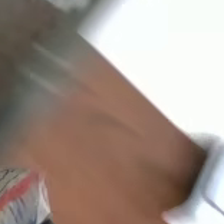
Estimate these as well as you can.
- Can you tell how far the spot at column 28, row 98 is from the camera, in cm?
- 27.0 centimetres.
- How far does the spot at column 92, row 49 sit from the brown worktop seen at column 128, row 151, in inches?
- 6.1 inches.
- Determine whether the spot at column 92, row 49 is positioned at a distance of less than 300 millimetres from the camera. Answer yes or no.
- No.
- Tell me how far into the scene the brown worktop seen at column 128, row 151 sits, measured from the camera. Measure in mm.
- 684 millimetres.
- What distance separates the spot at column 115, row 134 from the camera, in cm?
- 67.8 centimetres.
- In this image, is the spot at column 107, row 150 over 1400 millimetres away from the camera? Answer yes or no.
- No.
